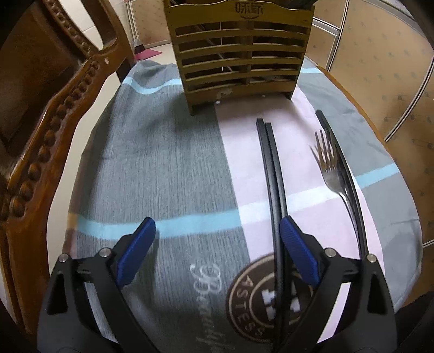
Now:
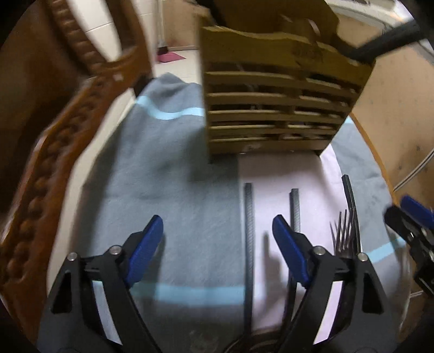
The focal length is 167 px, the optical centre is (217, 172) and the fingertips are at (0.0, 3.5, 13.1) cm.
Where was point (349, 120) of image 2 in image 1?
[318, 71]
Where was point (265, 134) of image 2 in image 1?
[233, 79]
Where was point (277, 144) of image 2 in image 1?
[246, 88]
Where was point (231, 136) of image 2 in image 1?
[204, 85]
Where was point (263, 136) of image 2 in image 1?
[232, 83]
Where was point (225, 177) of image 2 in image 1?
[206, 122]
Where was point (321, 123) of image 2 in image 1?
[280, 64]
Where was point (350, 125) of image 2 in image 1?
[319, 74]
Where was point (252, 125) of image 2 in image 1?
[220, 73]
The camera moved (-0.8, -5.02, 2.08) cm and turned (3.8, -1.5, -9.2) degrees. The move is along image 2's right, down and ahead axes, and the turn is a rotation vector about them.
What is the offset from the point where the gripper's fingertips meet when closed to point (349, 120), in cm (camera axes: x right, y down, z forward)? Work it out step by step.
Same point in image 1: (318, 71)
Lens distortion: too large to triangulate
Depth by eye ≈ 20.8 cm
Right of the camera ≈ 22.6 cm
Down from the camera ≈ -8.8 cm
From the fingertips = (right, down, depth) - fingertips = (22.6, -8.8, 20.8) - (0.0, 3.5, 13.1) = (22.6, -12.3, 7.7) cm
Between the fingers? no
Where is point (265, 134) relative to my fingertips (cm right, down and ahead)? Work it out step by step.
Same point in image 1: (233, 79)
Lens distortion: too large to triangulate
Depth by eye ≈ 15.1 cm
Right of the camera ≈ 4.6 cm
Down from the camera ≈ -3.6 cm
From the fingertips = (right, down, depth) - fingertips = (4.6, -3.6, 15.1) - (0.0, 3.5, 13.1) = (4.6, -7.1, 2.0) cm
Between the fingers? no
